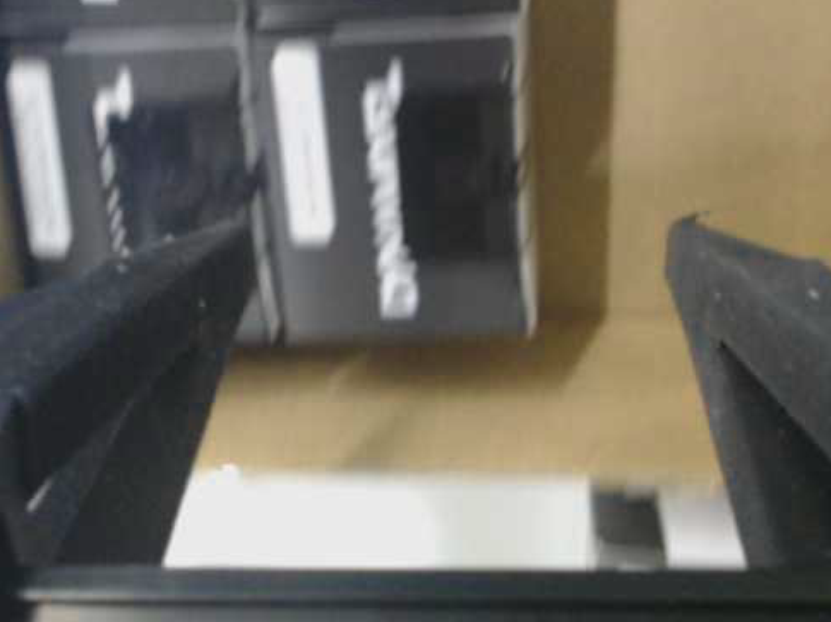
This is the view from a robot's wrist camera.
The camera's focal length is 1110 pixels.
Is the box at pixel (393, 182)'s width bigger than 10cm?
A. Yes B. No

B. No

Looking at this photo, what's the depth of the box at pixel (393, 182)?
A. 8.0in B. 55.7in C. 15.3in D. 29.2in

A. 8.0in

